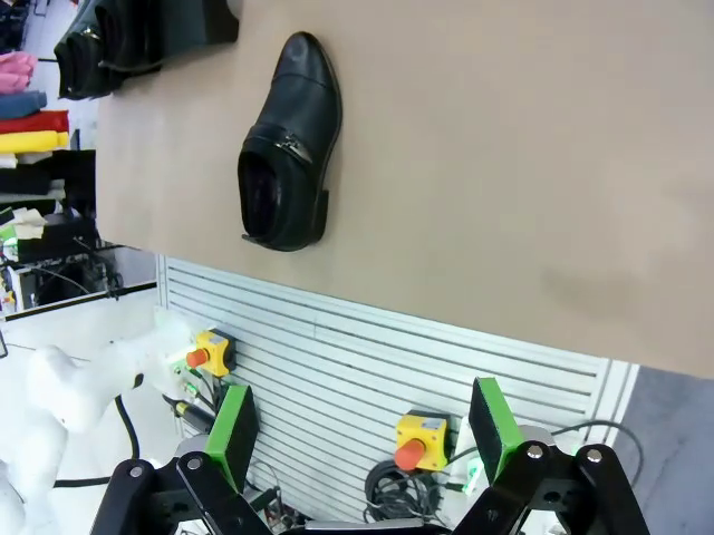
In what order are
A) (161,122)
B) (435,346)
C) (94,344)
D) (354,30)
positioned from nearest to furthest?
(354,30), (435,346), (161,122), (94,344)

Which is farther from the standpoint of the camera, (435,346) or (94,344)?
(94,344)

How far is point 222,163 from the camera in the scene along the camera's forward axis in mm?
583

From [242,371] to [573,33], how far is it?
85.3 centimetres

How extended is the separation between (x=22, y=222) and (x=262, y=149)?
1.780 m

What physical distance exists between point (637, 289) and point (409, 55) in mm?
345

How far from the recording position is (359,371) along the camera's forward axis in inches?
27.10

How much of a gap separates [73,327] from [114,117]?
0.601 metres

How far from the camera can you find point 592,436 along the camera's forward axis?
491 millimetres

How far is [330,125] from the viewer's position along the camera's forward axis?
0.451 meters

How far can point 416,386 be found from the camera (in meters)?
0.634

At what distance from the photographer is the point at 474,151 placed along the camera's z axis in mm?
393

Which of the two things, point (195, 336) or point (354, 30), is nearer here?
point (354, 30)

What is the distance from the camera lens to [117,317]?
107.2 centimetres

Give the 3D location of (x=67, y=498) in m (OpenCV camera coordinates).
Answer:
(-1.282, 0.985, 1.249)

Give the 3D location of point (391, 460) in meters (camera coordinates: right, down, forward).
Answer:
(0.058, 0.331, 0.669)

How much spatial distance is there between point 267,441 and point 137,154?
68.9 cm

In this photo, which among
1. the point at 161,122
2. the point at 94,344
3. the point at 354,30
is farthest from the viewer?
the point at 94,344

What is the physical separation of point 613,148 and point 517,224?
12.6 cm

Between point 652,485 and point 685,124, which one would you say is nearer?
point 685,124

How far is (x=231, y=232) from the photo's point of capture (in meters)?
0.597

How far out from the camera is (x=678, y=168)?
28.8cm

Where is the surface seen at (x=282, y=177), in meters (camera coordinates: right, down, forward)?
(-0.082, -0.106, 0.425)
